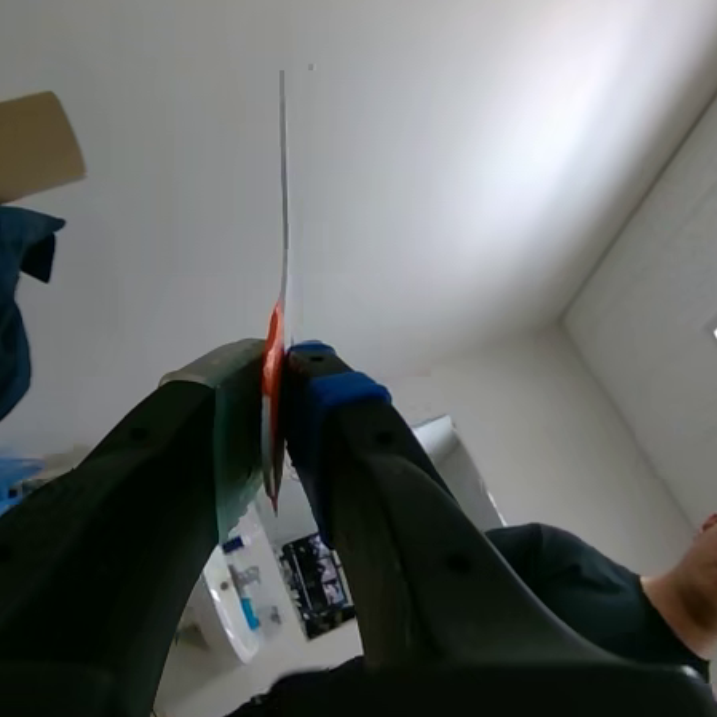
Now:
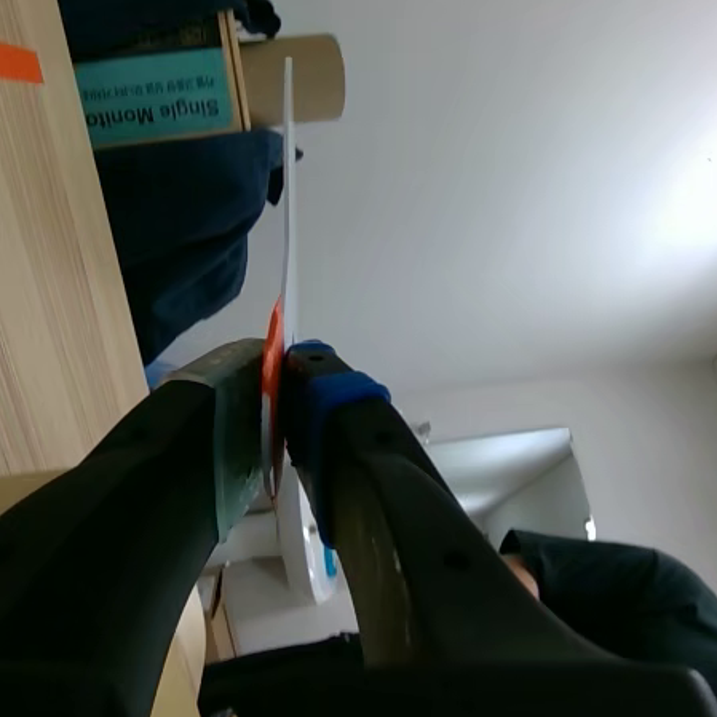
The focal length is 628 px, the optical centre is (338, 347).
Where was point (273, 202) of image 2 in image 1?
[43, 277]
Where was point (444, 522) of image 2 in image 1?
on the gripper
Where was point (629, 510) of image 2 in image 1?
[521, 478]
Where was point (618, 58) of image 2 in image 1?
[389, 62]
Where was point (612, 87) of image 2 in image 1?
[392, 90]
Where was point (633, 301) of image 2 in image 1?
[473, 283]
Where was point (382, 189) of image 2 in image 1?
[197, 230]
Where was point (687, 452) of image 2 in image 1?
[558, 410]
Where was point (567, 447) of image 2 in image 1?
[453, 435]
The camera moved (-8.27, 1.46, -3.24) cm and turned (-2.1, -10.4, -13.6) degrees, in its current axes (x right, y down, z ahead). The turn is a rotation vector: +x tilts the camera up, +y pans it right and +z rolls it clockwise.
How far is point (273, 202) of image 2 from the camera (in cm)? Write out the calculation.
In image 1: (43, 277)
Lens distortion: small
With the camera's turn undone = (43, 277) rotated by (2.1, 10.4, 13.6) degrees = (196, 208)
Disparity in x = 196 - 273 = -77 px
Pixels from centre = 196 - 338 = -142 px
Depth = (focal length * move right - pixels from centre * move ahead) / disparity = (628 * (-8.27) - (-142) * (-3.24)) / (-77) = (-5193.56 - 460.08) / (-77) = -5653.64 / (-77) = 73.4 cm
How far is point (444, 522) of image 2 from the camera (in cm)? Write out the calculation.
In image 1: it moves with the camera, so can't triangulate
Depth by eye: about 7.3 cm
